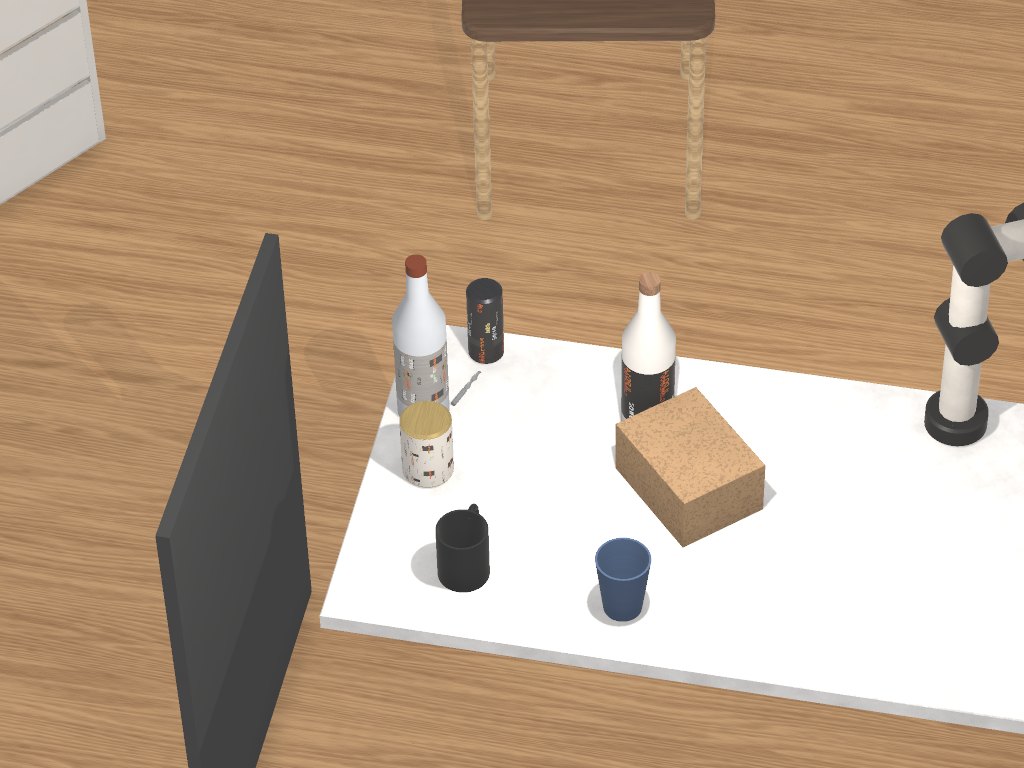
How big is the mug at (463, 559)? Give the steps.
True size ≈ 11.6 cm
Edge pixels: (460, 509), (465, 592)
Size in the image = √((465 - 460)² + (592 - 509)²) = 83 px
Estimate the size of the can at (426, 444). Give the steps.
True size ≈ 12.4 cm
Edge pixels: (424, 401), (429, 486)
Size in the image = √((429 - 424)² + (486 - 401)²) = 85 px
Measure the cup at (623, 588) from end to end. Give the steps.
True size ≈ 11.7 cm
Edge pixels: (623, 537), (623, 621)
Size in the image = 621 - 537 = 84 px
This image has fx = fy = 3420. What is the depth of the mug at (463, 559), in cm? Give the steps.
Distance = focal length × true size / size in the image = 3420 × 11.6 / 83 = 478.0 cm
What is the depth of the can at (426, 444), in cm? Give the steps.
Distance = focal length × true size / size in the image = 3420 × 12.4 / 85 = 498.9 cm
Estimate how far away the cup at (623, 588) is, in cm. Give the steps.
Distance = focal length × true size / size in the image = 3420 × 11.7 / 84 = 476.4 cm
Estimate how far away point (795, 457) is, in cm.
490.8
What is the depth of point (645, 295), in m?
4.739
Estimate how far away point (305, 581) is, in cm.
559.0
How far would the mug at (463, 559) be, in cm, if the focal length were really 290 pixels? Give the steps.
Distance = focal length × true size / size in the image = 290 × 11.6 / 83 = 40.5 cm
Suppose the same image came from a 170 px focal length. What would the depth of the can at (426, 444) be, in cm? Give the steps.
Distance = focal length × true size / size in the image = 170 × 12.4 / 85 = 24.8 cm
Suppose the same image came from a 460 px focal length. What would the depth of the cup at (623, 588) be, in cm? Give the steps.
Distance = focal length × true size / size in the image = 460 × 11.7 / 84 = 64.1 cm
